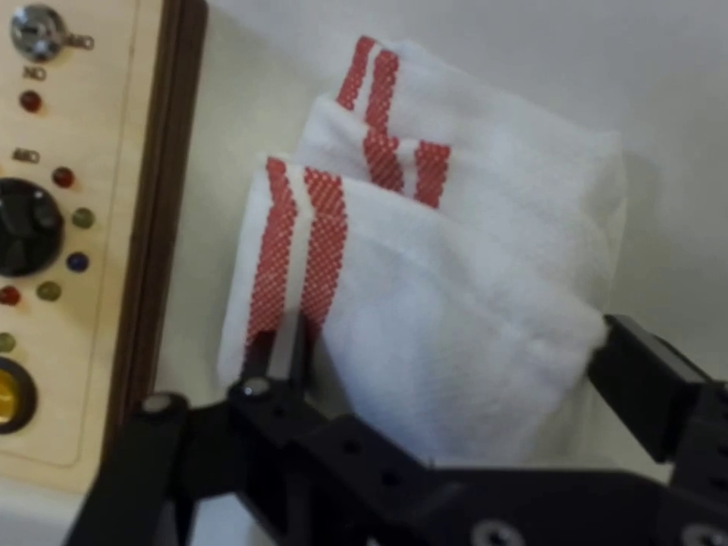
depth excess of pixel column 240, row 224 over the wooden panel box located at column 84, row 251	2cm
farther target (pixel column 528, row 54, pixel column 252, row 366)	pixel column 528, row 54
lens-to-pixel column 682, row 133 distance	16cm
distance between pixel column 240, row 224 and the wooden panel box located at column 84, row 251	5cm
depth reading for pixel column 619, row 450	17cm
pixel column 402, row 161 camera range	14cm
